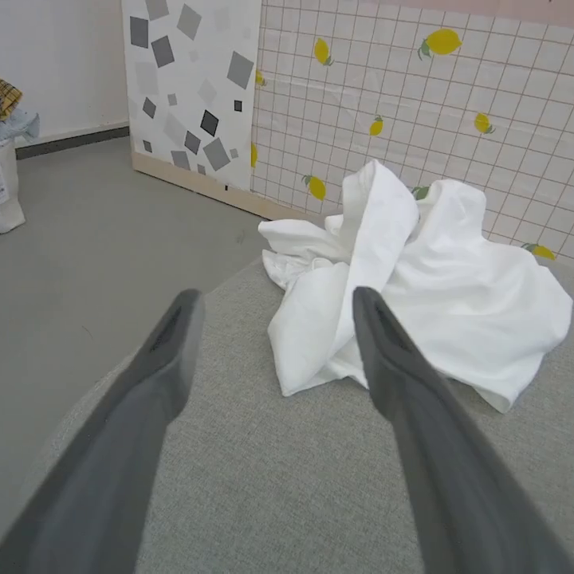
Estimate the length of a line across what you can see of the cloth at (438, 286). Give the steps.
Real size ~ 24.1 cm
Edge pixels: (268, 273), (569, 296)
Size in pixels = sqrt((569 - 268)**2 + (296 - 273)**2) = 302 px
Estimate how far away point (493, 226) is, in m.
0.921
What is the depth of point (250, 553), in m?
0.187
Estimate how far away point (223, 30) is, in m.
1.088
